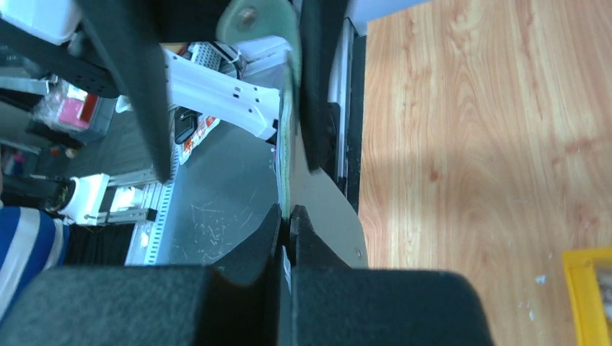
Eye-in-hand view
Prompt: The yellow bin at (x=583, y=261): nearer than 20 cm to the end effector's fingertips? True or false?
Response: False.

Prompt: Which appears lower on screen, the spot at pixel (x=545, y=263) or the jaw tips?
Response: The spot at pixel (x=545, y=263).

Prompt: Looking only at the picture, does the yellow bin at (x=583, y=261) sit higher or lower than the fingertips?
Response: Lower.

